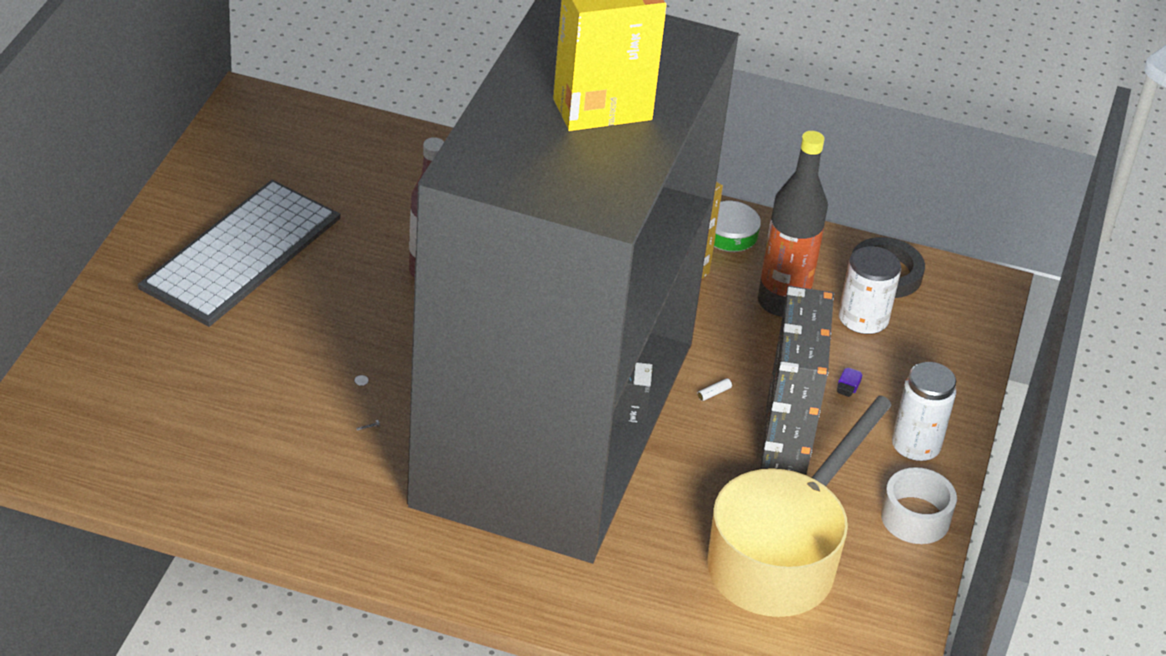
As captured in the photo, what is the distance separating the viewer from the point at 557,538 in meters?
2.88

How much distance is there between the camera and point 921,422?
3.02 m

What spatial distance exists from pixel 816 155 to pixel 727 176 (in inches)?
52.09

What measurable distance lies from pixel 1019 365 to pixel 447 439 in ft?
6.26

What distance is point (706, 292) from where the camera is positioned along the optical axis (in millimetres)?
3297

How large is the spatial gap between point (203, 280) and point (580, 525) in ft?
2.35

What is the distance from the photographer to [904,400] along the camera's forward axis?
3.03 metres

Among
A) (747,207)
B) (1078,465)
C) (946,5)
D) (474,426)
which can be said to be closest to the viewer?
(474,426)

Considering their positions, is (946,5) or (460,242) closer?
(460,242)

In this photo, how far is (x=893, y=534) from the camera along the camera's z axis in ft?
9.75

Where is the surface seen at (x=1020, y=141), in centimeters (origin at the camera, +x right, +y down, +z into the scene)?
(89.1, -38.0, 457.9)

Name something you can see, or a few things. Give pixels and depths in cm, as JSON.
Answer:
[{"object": "plug", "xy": [849, 382], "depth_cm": 315.7}, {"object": "bottle", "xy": [794, 229], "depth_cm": 315.8}]

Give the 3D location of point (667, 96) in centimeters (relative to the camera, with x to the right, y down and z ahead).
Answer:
(10.3, -28.2, 273.5)

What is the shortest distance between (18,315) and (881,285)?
3.928 feet

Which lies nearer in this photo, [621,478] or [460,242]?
[460,242]

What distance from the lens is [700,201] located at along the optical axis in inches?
118.67

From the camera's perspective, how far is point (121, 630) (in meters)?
3.79

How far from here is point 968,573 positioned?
13.403 ft
